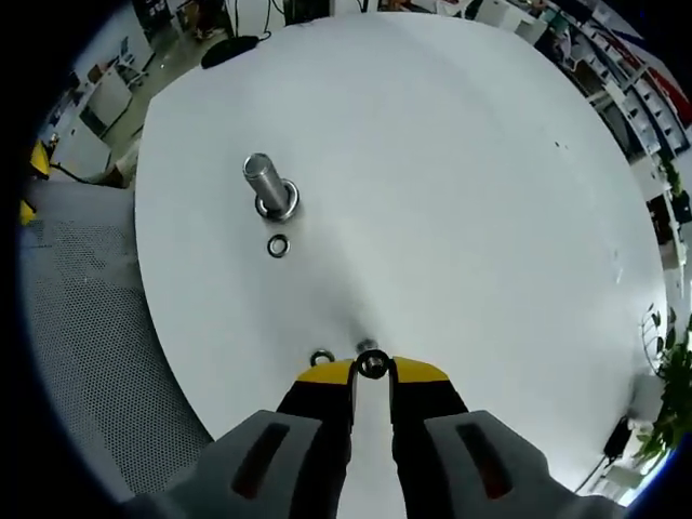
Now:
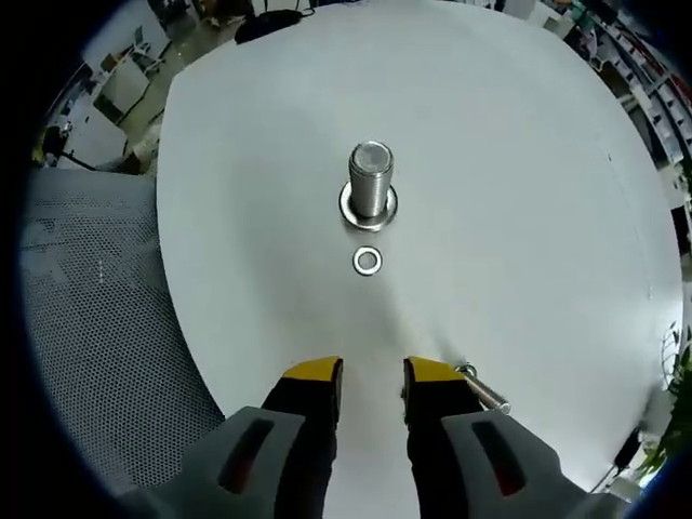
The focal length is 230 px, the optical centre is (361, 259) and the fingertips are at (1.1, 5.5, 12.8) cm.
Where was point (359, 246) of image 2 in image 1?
[272, 236]
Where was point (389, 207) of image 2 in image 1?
[291, 199]
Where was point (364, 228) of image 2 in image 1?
[275, 220]
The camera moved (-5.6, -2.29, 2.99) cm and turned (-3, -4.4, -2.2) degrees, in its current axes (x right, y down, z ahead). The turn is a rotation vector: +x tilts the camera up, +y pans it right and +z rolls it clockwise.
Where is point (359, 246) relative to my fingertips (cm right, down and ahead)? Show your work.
Match in image 1: (272, 236)
Lens distortion: too large to triangulate
Depth ≈ 15.3 cm
Right of the camera = (x − centre x) × depth / focal length = (359 − 361) × 15.3 / 230 = -0.1 cm
Down from the camera = (y − centre y) × depth / focal length = (246 − 259) × 15.3 / 230 = -0.9 cm
Offset = (right, down, depth) − fingertips = (-0.1, -0.9, 15.3) − (1.1, 5.5, 12.8) = (-1.2, -6.4, 2.5) cm
Would the fingertips close on that exact spot? no
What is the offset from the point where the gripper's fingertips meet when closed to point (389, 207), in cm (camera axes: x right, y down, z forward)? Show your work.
Match in image 1: (291, 199)
Lens distortion: small
With the camera's turn undone = (291, 199) rotated by (3, 4.4, 2.2) degrees = (312, 185)
Parallax in x = 312 − 389 = -77 px
Pixels from centre = 312 − 361 = -49 px
Depth = (focal length × move right − pixels from centre × move ahead) / parallax = (230 × (-5.6) − (-49) × 2.99) / (-77) = (-1288 − (-146.51)) / (-77) = -1141.49 / (-77) = 14.8 cm
Right of the camera ≈ 1.9 cm
Down from the camera ≈ -3.5 cm
Offset = (right, down, depth) − fingertips = (1.9, -3.5, 14.8) − (1.1, 5.5, 12.8) = (0.8, -9.0, 2.0) cm
Would the fingertips close on that exact spot? no
